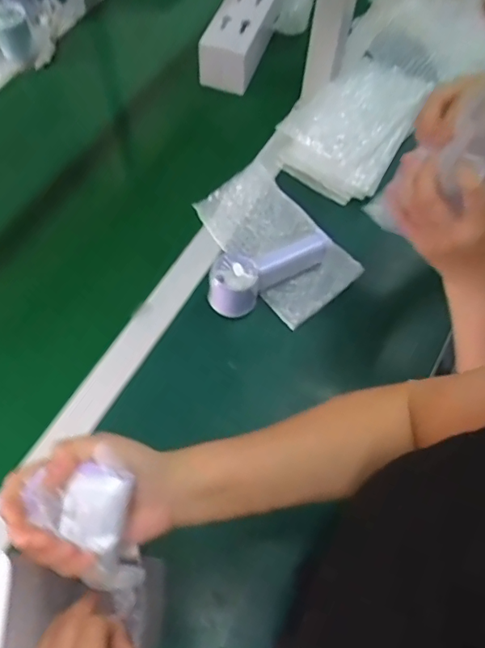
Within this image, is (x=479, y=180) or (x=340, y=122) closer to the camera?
(x=479, y=180)

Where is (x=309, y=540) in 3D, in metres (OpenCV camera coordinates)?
(0.063, 0.204, 0.486)

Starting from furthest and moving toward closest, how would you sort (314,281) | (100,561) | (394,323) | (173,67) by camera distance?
(173,67) > (394,323) > (314,281) > (100,561)

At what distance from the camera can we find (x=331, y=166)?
68.4 centimetres

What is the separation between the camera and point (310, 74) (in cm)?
77.7

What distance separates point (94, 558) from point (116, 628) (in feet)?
0.155

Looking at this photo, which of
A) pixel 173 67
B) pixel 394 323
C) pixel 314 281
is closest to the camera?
pixel 314 281

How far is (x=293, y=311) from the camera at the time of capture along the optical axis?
616 millimetres

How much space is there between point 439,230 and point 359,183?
28.5 cm

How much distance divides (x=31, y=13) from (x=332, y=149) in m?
0.570

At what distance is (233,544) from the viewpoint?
49.5 centimetres

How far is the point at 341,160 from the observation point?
26.78 inches

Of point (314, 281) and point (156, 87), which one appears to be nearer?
point (314, 281)

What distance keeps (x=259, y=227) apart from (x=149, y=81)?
525 millimetres

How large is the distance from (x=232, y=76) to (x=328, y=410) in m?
0.614

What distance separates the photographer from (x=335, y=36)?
71.4 centimetres

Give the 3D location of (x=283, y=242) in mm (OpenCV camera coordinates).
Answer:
(52, -103, 653)

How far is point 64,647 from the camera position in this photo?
0.937ft

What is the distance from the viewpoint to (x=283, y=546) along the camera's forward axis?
1.600ft

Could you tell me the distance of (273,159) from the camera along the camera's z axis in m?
0.716

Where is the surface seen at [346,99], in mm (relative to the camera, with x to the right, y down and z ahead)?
(144, -311, 721)

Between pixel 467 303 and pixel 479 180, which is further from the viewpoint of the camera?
pixel 467 303

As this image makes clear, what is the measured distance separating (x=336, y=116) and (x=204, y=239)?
9.66 inches
